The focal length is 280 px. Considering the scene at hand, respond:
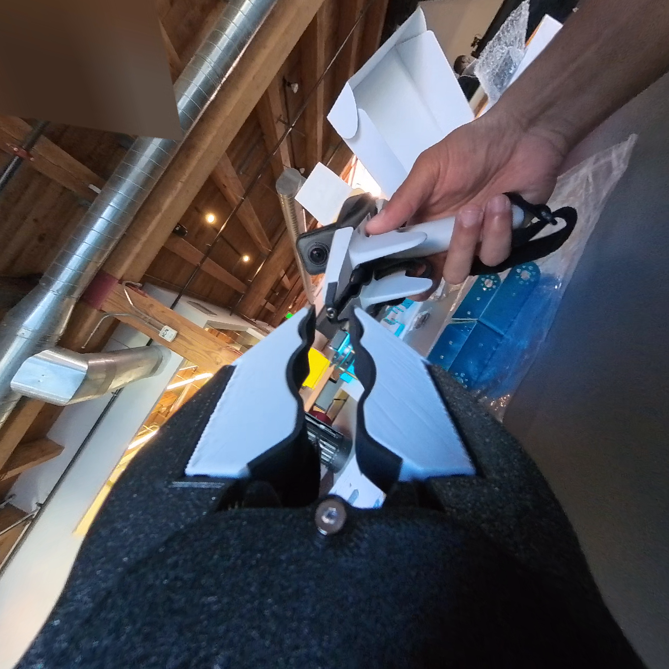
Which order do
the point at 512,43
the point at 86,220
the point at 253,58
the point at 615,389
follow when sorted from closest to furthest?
the point at 615,389
the point at 512,43
the point at 86,220
the point at 253,58

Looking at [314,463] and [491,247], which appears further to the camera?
[314,463]

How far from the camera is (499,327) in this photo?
232mm

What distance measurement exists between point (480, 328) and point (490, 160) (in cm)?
12.2

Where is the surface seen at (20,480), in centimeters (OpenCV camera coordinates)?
(-439.7, 203.9, 392.4)

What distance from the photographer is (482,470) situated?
0.064m

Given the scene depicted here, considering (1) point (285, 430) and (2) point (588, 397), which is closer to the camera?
(1) point (285, 430)

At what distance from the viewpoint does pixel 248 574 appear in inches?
1.75

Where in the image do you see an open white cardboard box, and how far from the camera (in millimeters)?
(398, 108), 680 millimeters

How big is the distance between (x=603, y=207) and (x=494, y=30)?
237.5 centimetres

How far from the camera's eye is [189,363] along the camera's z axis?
4810mm

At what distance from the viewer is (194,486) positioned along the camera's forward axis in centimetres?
6.0

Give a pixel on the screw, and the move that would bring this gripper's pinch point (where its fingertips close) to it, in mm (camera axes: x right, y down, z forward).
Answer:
(330, 311), offset (-2, 1, 7)

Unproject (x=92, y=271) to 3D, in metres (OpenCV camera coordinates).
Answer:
(-2.048, -0.536, 2.378)

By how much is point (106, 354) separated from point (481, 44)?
4075 millimetres

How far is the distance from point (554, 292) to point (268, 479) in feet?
0.768

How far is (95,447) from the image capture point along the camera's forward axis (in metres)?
4.026

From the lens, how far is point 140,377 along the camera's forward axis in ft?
11.500

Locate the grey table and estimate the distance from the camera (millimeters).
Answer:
(615, 362), 138 millimeters

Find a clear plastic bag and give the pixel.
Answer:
(597,188)

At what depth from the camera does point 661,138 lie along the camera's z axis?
0.638 ft
